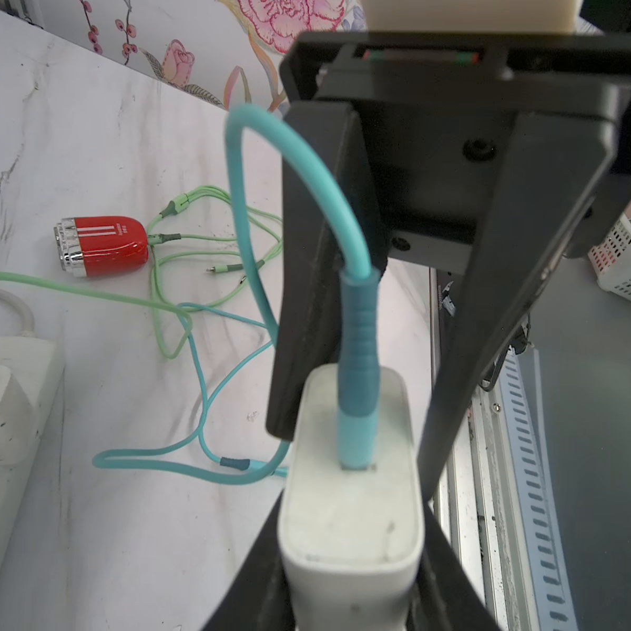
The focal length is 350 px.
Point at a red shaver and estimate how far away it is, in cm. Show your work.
Position in the image: (101, 248)
Edge pixels: (100, 216), (103, 276)
Size in pixels = √((103 − 100)² + (276 − 216)²) = 60 px
Real size ≈ 5.3 cm
Distance = focal length × real size / size in pixels = 350 × 5.3 / 60 = 30.9 cm
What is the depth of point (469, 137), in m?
0.073
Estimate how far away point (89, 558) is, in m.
0.222
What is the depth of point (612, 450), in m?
0.437
